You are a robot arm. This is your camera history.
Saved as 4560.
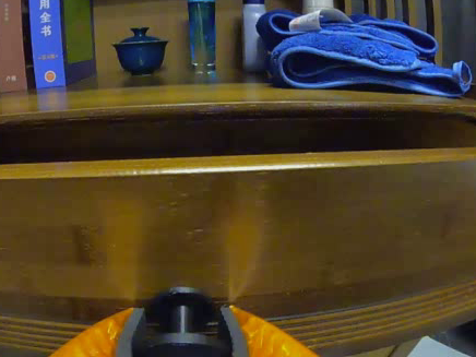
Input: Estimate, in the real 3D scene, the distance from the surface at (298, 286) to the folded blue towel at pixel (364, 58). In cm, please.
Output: 22
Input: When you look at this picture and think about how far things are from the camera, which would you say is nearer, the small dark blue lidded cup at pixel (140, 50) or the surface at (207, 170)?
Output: surface at (207, 170)
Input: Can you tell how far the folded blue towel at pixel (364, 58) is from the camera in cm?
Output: 27
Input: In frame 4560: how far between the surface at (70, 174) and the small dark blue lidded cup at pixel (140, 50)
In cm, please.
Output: 37
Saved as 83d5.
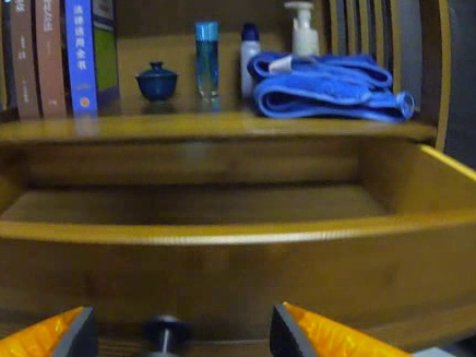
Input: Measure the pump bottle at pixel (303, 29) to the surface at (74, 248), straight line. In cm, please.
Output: 55
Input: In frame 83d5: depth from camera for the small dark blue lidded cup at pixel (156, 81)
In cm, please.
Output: 55
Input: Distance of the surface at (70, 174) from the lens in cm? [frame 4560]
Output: 12
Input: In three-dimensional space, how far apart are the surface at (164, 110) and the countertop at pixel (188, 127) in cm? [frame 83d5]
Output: 12
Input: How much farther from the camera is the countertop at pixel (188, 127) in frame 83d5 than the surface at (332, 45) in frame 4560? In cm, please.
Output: 8
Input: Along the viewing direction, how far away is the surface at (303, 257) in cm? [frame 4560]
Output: 14
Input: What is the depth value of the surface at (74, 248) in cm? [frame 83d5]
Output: 16
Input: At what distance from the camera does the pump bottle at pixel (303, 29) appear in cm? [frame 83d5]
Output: 55
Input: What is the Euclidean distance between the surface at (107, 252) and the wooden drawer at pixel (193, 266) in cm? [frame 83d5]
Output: 4
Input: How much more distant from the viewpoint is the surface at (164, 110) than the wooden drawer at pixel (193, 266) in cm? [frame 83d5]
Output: 28
